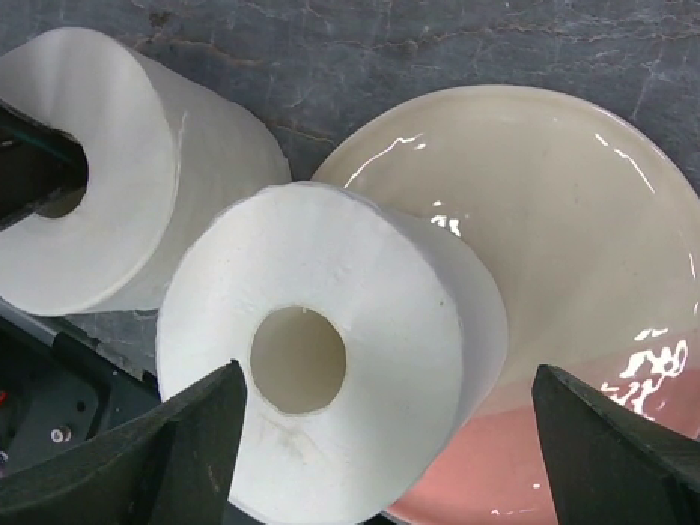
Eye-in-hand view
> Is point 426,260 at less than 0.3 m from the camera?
yes
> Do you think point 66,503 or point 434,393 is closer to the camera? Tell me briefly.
Of point 66,503 and point 434,393, the one in front from the camera's view is point 66,503.
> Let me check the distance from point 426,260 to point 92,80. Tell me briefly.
Point 92,80 lies at a distance from point 426,260 of about 0.150 m.
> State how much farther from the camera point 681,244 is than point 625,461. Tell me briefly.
The distance from the camera to point 681,244 exceeds that to point 625,461 by 0.149 m.
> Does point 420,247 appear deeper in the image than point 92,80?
no
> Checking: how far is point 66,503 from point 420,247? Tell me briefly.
Point 66,503 and point 420,247 sit about 0.126 m from each other.
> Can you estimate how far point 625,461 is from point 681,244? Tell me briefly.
The real-world distance between point 681,244 and point 625,461 is approximately 0.181 m.
